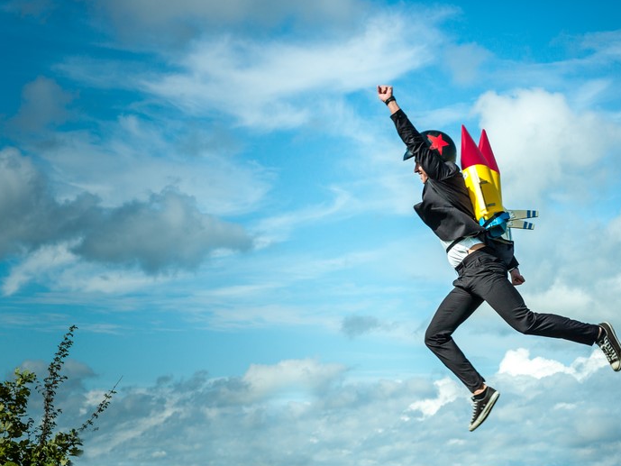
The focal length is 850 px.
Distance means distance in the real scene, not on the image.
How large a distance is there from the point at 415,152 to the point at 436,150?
0.23 metres

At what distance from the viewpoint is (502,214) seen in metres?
7.34

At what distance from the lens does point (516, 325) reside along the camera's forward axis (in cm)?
700

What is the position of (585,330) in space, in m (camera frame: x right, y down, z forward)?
(2.33, 0.82, 7.10)

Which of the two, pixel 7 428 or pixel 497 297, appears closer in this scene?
pixel 497 297

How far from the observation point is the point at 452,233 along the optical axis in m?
7.27

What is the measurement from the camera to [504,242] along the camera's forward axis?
743 centimetres

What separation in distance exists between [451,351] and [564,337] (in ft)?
3.17

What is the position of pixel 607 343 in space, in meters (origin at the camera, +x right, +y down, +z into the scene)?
(2.54, 0.95, 7.15)

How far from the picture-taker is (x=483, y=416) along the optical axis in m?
7.15

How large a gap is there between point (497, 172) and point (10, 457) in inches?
262

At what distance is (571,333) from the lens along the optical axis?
23.1 feet

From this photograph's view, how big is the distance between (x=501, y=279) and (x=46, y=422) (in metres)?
6.20

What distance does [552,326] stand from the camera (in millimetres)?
6995

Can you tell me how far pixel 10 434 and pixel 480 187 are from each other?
6.44m

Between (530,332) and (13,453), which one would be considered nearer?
(530,332)

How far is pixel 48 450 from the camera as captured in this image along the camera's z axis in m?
10.2

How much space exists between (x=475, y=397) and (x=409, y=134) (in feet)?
7.55

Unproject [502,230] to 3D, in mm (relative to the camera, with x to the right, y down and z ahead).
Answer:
(1674, -24, 7355)

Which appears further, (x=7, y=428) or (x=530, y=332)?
(x=7, y=428)

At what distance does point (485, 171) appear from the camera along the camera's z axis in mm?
7381
